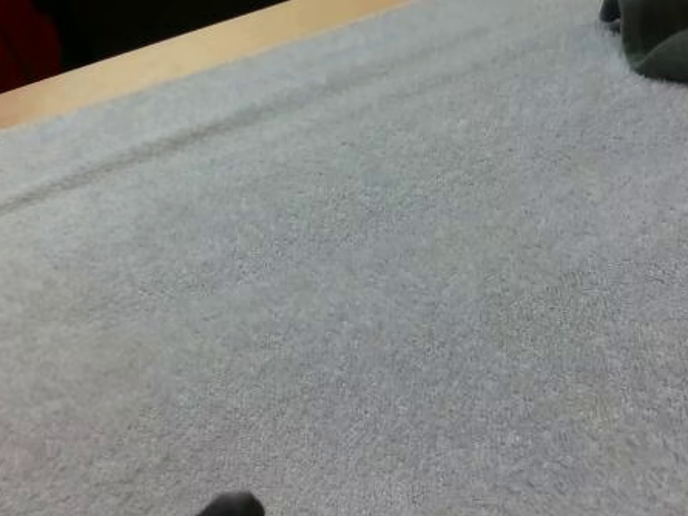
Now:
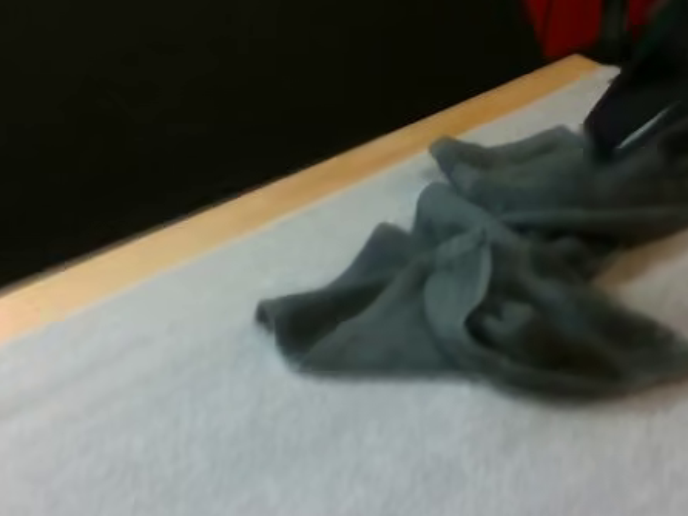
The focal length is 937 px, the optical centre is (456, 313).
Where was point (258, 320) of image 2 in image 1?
[604, 17]
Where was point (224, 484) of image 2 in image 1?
[544, 173]
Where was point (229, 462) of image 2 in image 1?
[552, 154]
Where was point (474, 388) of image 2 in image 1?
out of view
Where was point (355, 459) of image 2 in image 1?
out of view
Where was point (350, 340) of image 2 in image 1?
out of view
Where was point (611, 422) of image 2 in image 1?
out of view
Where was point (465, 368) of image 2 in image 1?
out of view
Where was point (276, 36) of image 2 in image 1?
out of view
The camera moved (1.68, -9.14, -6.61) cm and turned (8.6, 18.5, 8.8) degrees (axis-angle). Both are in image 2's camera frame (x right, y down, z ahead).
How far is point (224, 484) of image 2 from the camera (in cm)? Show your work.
Same point in image 1: (544, 173)
Lens distortion: small
Corrected for the turn = (544, 173) rotated by (-8.6, -18.5, -8.8) degrees = (227, 325)
Shift in y = 325 - 484 = -159 px
Pixels from centre = 325 - 313 = 12 px
Depth = (focal length · move down - pixels from centre · move ahead) / shift = (937 · (-9.14) - 12 · (-6.61)) / (-159) = (-8564.18 - (-79.32)) / (-159) = -8484.86 / (-159) = 53.4 cm
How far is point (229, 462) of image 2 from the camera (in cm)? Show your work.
Same point in image 1: (552, 154)
Lens distortion: small
Corrected for the turn = (552, 154) rotated by (-8.6, -18.5, -8.8) degrees = (232, 306)
Shift in y = 306 - 462 = -156 px
Pixels from centre = 306 - 313 = -7 px
Depth = (focal length · move down - pixels from centre · move ahead) / shift = (937 · (-9.14) - (-7) · (-6.61)) / (-156) = (-8564.18 - 46.27) / (-156) = -8610.45 / (-156) = 55.2 cm
